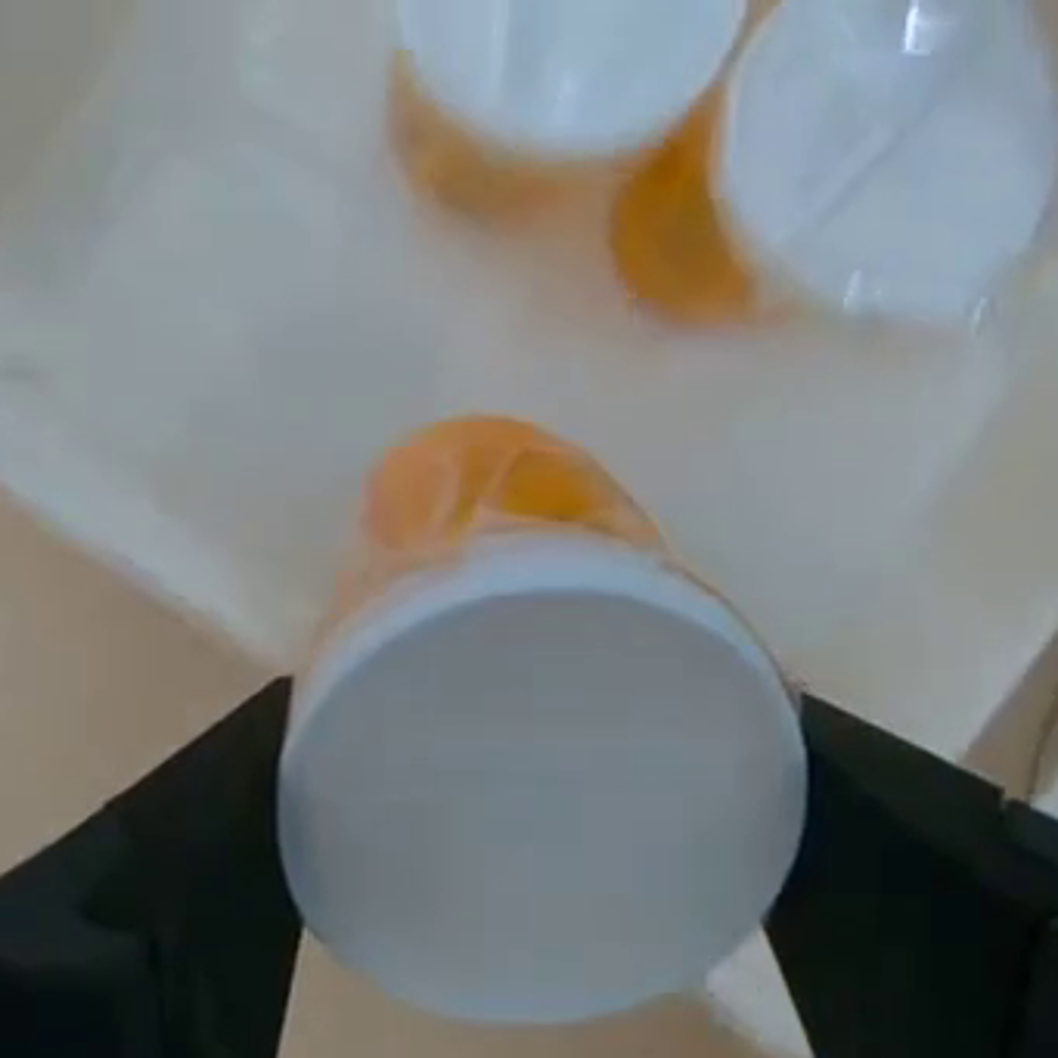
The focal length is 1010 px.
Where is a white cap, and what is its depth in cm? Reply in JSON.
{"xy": [535, 761], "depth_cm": 8.4}
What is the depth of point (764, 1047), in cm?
22.4
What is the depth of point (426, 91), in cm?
12.4
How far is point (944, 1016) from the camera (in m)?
0.066
